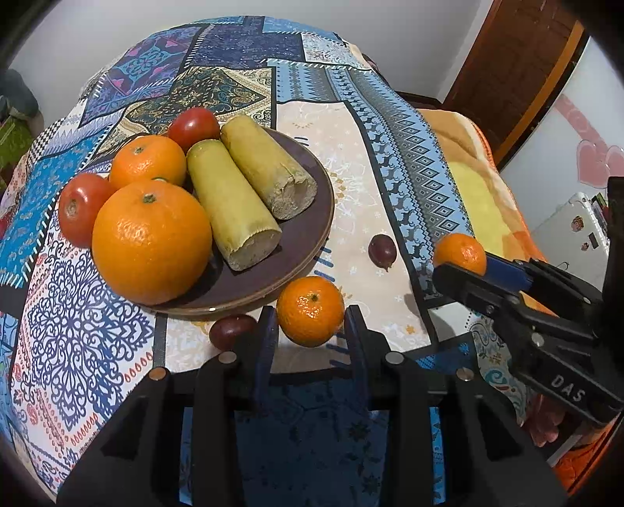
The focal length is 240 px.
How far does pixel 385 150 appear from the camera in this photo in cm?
22.2

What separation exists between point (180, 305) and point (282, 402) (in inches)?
2.92

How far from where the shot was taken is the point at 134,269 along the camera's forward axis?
0.082 m

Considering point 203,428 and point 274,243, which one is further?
point 274,243

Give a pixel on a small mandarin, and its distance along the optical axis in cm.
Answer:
(310, 316), 11.2 cm

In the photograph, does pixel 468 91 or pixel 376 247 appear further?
pixel 468 91

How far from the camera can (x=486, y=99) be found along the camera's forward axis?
1207mm

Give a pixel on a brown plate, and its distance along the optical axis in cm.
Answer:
(323, 218), 16.3 cm

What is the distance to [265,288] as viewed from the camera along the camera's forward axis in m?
0.125

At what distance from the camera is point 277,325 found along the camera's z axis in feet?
0.377

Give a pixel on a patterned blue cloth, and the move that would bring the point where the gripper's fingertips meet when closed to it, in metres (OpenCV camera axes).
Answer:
[370, 118], offset (0.066, -0.188, 0.110)

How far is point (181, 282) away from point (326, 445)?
0.371ft

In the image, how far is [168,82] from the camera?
0.256 m

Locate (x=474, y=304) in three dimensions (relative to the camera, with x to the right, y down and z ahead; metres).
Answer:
(0.081, 0.026, 0.098)

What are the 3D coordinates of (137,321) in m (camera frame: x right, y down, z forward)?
(-0.104, 0.042, 0.110)

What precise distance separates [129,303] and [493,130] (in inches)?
81.75

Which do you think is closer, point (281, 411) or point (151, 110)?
point (281, 411)

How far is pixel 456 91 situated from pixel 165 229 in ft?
7.629

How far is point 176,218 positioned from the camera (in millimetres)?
96

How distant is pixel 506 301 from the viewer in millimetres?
83
